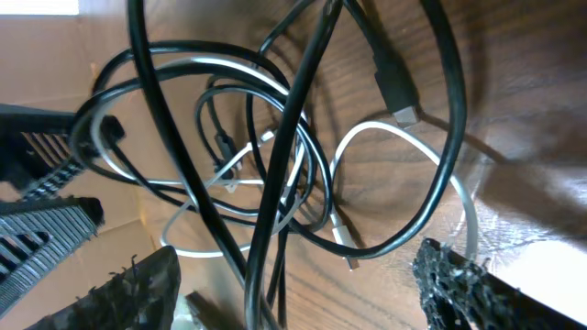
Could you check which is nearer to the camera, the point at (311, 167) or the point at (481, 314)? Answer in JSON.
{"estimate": "point at (481, 314)"}

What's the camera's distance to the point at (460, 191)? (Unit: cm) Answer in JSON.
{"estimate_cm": 10.7}

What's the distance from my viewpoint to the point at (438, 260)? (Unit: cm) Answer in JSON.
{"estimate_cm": 8.4}

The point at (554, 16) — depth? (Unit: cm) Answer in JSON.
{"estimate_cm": 7.7}

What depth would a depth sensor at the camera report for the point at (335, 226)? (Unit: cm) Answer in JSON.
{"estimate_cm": 16.8}

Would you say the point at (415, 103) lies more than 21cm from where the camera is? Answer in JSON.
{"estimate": false}

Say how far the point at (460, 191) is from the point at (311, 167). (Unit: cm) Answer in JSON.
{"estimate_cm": 7.9}

